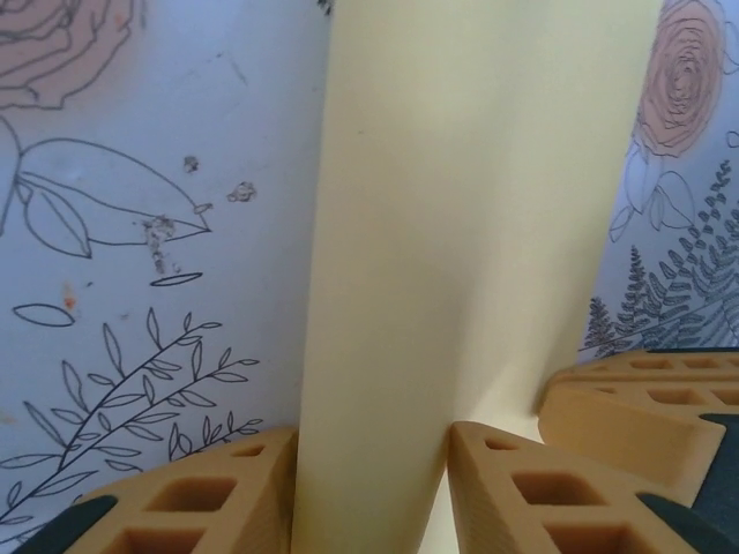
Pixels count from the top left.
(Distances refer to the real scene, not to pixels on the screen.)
| Euclidean distance the point at (120, 406) to the point at (102, 242) | 0.03 m |
| estimated depth of the point at (549, 76) | 0.09 m |
| the point at (292, 514) observed depth | 0.09 m |
